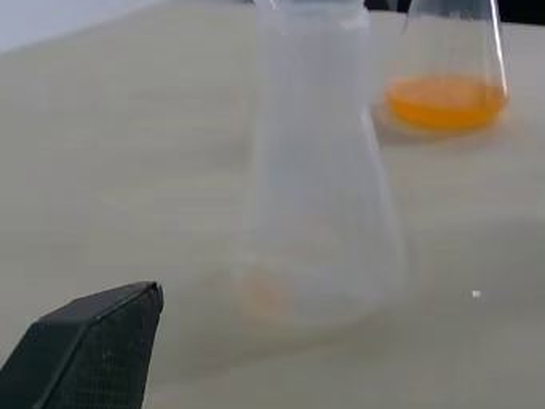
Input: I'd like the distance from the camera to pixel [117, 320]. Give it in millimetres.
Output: Approximately 84 millimetres.
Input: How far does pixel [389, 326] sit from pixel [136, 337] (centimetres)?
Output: Roughly 19 centimetres.
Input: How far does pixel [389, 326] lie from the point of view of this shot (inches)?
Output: Roughly 10 inches.
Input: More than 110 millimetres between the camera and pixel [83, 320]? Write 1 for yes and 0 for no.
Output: 0
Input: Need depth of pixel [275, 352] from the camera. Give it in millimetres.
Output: Depth: 254 millimetres.
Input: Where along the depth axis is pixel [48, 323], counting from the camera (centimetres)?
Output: 8 centimetres or so.
